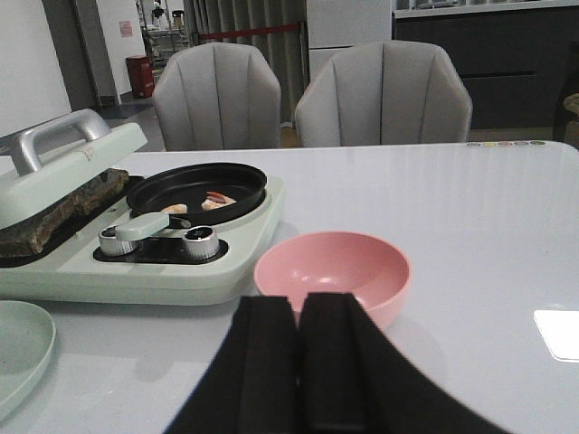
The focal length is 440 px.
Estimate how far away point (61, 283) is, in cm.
41.4
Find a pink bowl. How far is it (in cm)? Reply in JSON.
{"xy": [335, 261], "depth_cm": 41.9}
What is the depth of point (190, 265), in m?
0.40
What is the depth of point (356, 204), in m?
0.64
